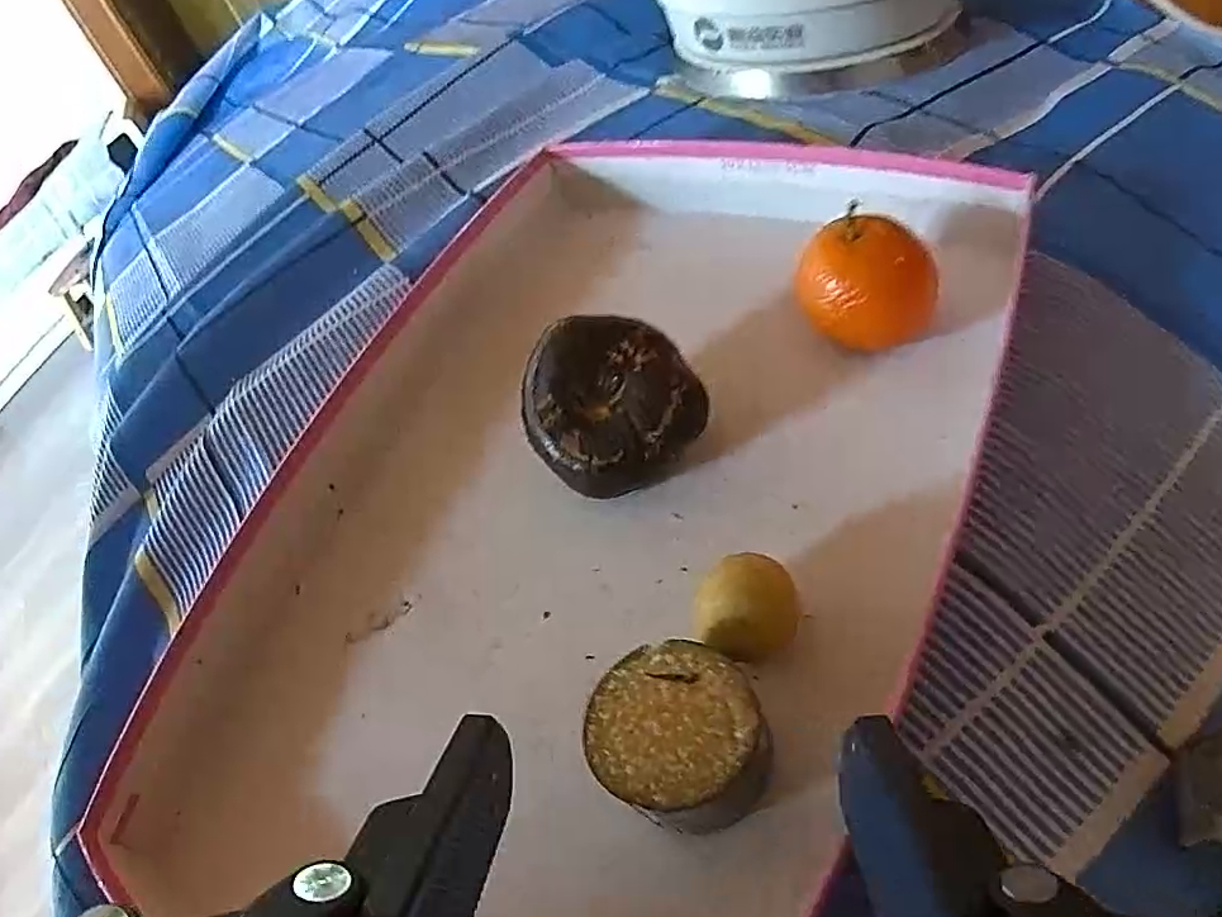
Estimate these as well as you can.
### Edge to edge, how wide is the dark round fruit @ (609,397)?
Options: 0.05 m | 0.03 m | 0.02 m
0.05 m

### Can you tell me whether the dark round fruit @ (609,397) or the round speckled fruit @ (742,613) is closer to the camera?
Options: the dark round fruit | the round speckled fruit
the round speckled fruit

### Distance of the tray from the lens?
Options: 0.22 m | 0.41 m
0.22 m

